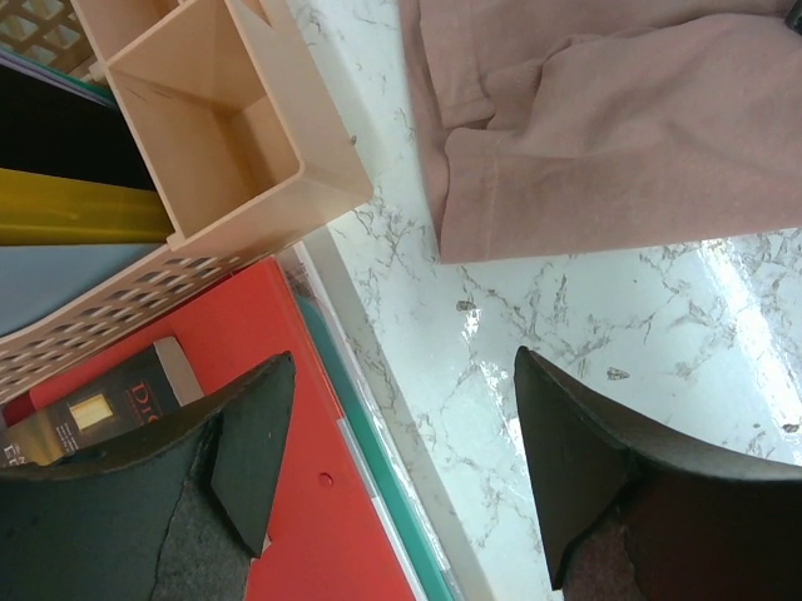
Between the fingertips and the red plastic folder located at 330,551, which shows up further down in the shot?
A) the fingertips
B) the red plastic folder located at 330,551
B)
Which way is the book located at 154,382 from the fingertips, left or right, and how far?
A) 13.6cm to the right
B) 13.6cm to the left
B)
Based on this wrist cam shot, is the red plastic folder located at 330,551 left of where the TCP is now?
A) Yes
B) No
A)
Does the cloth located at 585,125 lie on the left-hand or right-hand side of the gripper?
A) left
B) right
B)
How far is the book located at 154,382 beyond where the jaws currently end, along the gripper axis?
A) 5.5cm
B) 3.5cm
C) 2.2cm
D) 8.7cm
A)
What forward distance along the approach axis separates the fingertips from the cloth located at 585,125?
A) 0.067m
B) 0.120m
B)
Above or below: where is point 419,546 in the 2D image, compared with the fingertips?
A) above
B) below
B)
